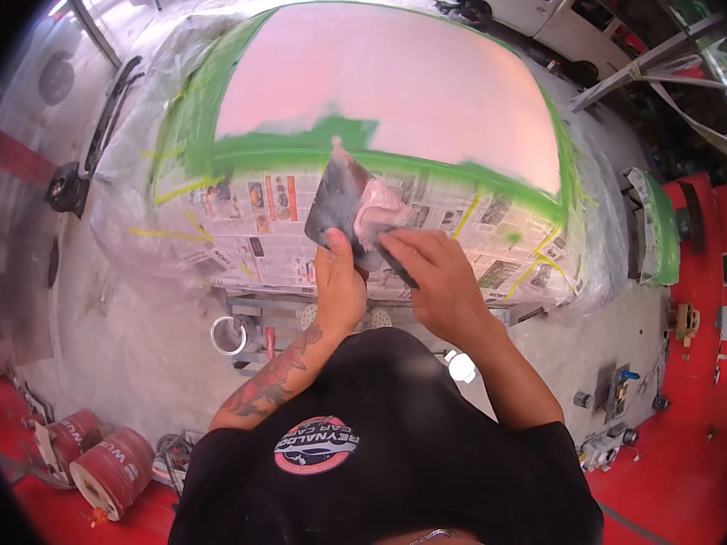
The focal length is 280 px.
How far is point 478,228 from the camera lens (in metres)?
0.95

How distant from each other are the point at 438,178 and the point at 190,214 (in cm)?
85.3

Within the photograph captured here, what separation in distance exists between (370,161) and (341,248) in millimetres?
581

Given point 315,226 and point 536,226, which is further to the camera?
point 536,226

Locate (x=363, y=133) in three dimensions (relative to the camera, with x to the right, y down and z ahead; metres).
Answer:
(-0.004, -0.410, 0.755)

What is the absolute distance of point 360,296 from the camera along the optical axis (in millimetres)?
285

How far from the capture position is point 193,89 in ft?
2.74

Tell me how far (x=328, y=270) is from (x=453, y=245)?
0.14 meters

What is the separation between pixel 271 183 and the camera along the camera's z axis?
0.77m

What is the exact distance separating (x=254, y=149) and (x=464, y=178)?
2.133 feet

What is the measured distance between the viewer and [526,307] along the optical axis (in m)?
1.51

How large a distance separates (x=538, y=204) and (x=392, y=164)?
58.7cm

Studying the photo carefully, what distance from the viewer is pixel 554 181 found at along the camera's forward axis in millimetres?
922

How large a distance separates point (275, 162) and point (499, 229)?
0.82 metres

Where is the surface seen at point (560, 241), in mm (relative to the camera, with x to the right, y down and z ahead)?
(852, -139, 995)

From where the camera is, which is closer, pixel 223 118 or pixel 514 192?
pixel 223 118

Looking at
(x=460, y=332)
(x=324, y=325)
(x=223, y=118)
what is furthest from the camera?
(x=223, y=118)

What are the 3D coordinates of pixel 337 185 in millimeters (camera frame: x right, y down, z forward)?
(-26, -86, 268)

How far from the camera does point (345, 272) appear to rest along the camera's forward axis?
272 millimetres

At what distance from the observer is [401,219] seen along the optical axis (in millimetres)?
340

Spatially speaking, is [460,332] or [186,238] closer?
[460,332]

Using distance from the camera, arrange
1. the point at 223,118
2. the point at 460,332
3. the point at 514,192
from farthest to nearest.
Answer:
the point at 514,192 → the point at 223,118 → the point at 460,332

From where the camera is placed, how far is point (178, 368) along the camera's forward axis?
197.8 cm
